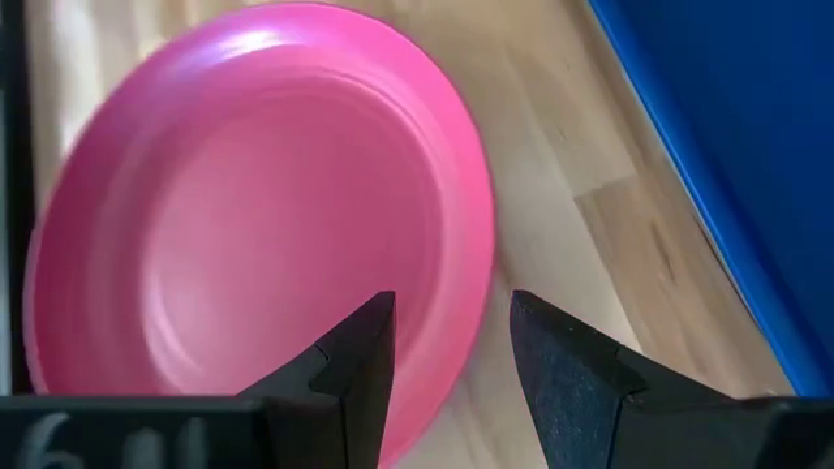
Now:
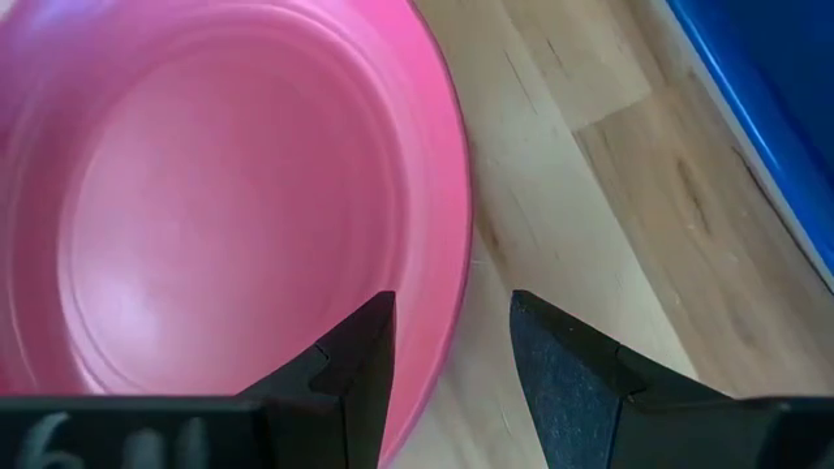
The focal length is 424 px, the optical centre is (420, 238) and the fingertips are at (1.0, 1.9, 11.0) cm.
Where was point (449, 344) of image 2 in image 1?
[470, 355]
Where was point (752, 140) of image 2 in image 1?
[701, 213]
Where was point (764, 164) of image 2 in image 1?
[709, 229]
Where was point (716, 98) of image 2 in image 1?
[681, 181]
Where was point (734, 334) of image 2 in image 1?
[691, 363]
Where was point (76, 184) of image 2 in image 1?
[166, 202]
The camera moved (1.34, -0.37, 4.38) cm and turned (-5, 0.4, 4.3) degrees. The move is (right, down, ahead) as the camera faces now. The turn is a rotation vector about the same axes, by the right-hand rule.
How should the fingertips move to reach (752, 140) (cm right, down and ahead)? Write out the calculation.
Same point in image 1: (701, 213)
Lens distortion: small
Corrected for the turn = (701, 213) rotated by (5, -0.4, -4.3) degrees = (696, 155)
Disparity in x = 696 − 752 = -56 px
Pixels from centre = 696 − 420 = 276 px
Depth = (focal length × move right − pixels from centre × move ahead) ÷ disparity = (424 × 1.34 − 276 × 4.38) ÷ (-56) = (568.16 − 1208.88) ÷ (-56) = -640.72 ÷ (-56) = 11.4 cm
Right of the camera ≈ 9.1 cm
Down from the camera ≈ -2.7 cm
Offset = (right, down, depth) − fingertips = (9.1, -2.7, 11.4) − (1.0, 1.9, 11.0) = (8.1, -4.6, 0.4) cm
Between the fingers? no
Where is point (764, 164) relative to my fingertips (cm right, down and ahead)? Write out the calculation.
Same point in image 1: (709, 229)
Lens distortion: small
Corrected for the turn = (709, 229) rotated by (5, -0.4, -4.3) degrees = (704, 170)
Disparity in x = 704 − 764 = -60 px
Pixels from centre = 704 − 420 = 284 px
Depth = (focal length × move right − pixels from centre × move ahead) ÷ disparity = (424 × 1.34 − 284 × 4.38) ÷ (-60) = (568.16 − 1243.92) ÷ (-60) = -675.76 ÷ (-60) = 11.3 cm
Right of the camera = (x − centre x) × depth ÷ focal length = (764 − 420) × 11.3 ÷ 424 = 9.2 cm
Down from the camera = (y − centre y) × depth ÷ focal length = (164 − 238) × 11.3 ÷ 424 = -2.0 cm
Offset = (right, down, depth) − fingertips = (9.2, -2.0, 11.3) − (1.0, 1.9, 11.0) = (8.2, -3.9, 0.3) cm
Between the fingers? no
